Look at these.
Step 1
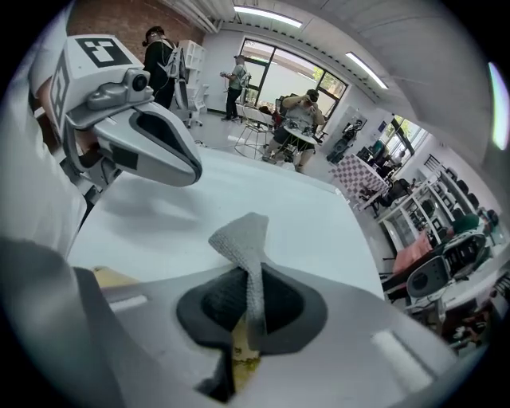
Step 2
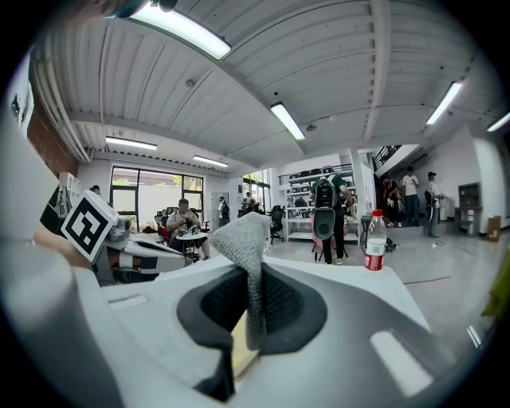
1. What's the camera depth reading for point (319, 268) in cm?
The camera is separated from point (319, 268) by 43.7 centimeters.
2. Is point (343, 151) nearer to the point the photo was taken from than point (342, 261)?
no
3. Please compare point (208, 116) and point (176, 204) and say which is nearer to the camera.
Looking at point (208, 116) and point (176, 204), the camera sits closer to point (208, 116).
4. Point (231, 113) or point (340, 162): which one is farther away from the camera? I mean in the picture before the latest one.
Given point (231, 113) and point (340, 162), the farther one from the lens is point (231, 113).
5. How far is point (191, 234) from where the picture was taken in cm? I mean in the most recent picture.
The depth of point (191, 234) is 194.4 centimeters.
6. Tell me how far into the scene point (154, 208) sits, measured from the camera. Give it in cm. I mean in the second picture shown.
The distance between the lens and point (154, 208) is 360.5 centimeters.
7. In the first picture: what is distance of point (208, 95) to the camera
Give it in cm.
Seen from the camera, point (208, 95) lies at a depth of 295.1 centimeters.
